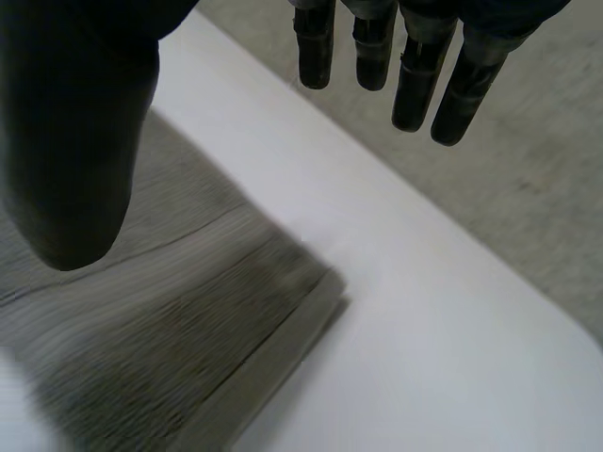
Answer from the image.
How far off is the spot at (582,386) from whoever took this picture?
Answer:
approximately 461 millimeters
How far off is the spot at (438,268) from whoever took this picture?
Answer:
approximately 485 millimeters
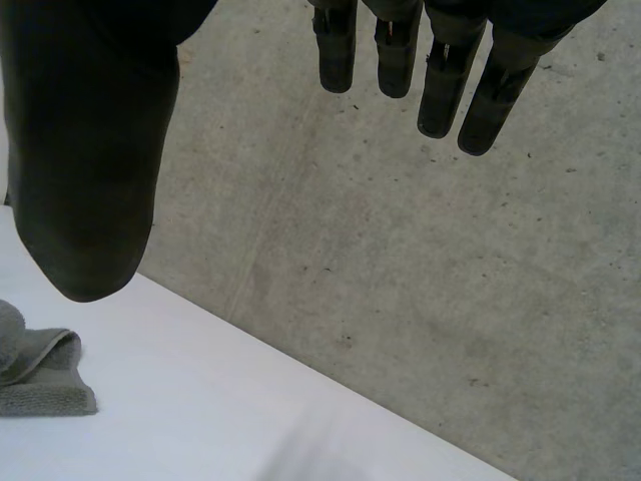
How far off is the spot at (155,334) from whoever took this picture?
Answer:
approximately 590 millimeters
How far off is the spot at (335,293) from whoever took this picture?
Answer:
approximately 657 millimeters
